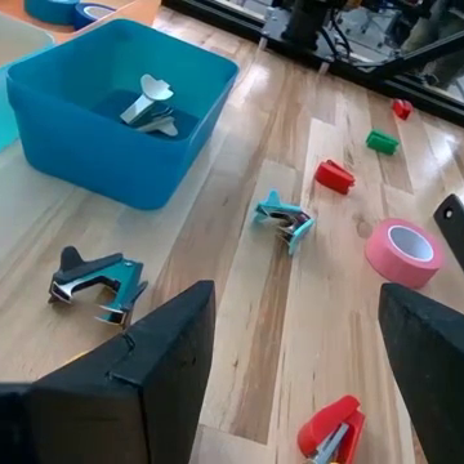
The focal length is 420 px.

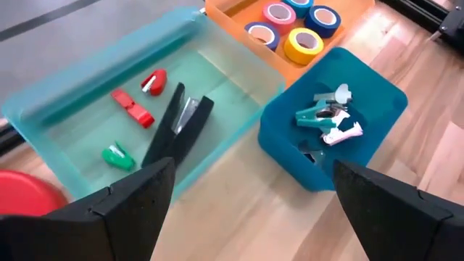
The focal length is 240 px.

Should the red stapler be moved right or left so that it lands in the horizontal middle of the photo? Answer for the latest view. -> right
